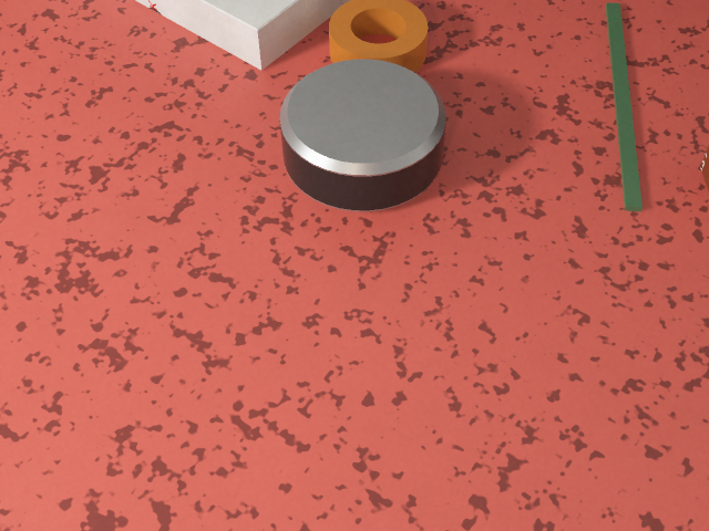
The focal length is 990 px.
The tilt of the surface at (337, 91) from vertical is 90°.
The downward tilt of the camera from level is 52°.
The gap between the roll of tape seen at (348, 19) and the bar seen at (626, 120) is 107 mm.
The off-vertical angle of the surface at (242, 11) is 90°.
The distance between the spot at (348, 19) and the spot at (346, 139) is 116 mm.
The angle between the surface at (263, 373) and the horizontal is 0°.
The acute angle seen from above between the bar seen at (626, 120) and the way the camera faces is 6°.
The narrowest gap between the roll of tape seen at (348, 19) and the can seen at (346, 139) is 16 mm.
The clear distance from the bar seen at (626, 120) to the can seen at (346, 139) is 94 mm.
